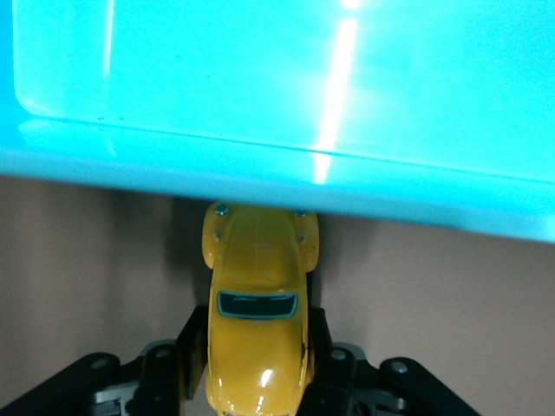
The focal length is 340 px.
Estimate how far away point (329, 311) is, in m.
0.166
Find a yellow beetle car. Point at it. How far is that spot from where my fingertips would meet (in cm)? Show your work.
Where the fingertips would meet: at (259, 338), depth ≈ 16.4 cm
Yellow beetle car: at (261, 250), depth ≈ 13.1 cm
Forward = object depth − fingertip depth = 13.1 − 16.4 = -3.3 cm
Right of the fingertips ≈ 0.3 cm
Down from the fingertips ≈ -4.7 cm
Straight-line distance = √(forward² + right² + down²) = √((-3.3)² + 0.3² + (-4.7)²) = 5.8 cm
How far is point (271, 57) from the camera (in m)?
0.143
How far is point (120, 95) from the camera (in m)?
0.144
